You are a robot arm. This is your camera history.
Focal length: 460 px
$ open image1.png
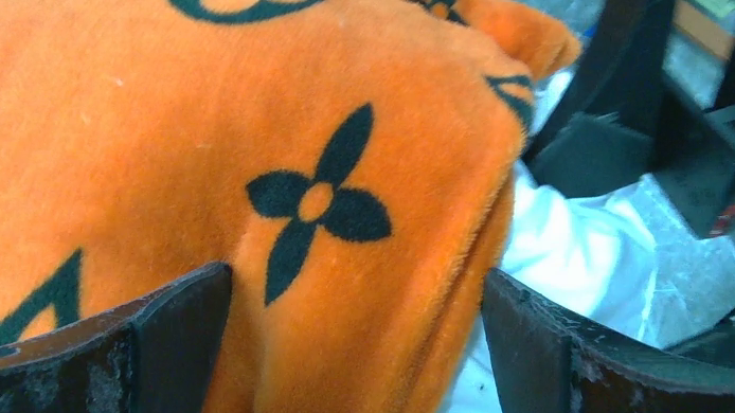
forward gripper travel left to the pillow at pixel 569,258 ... 0.010 m
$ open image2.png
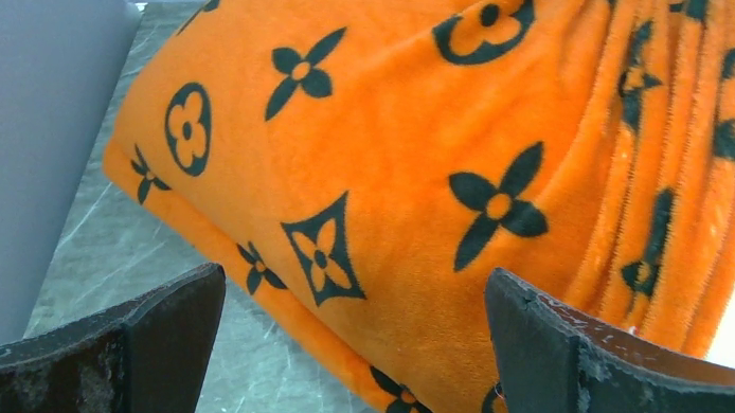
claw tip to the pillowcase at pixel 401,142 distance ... 0.093 m
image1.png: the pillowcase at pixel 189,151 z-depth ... 0.142 m
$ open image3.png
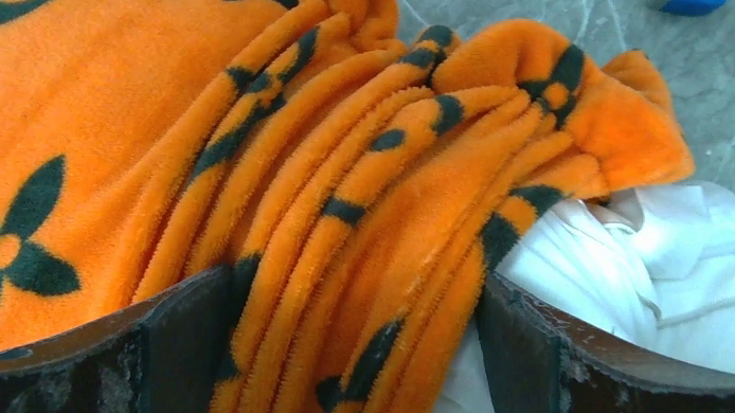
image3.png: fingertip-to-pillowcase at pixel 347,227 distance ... 0.027 m
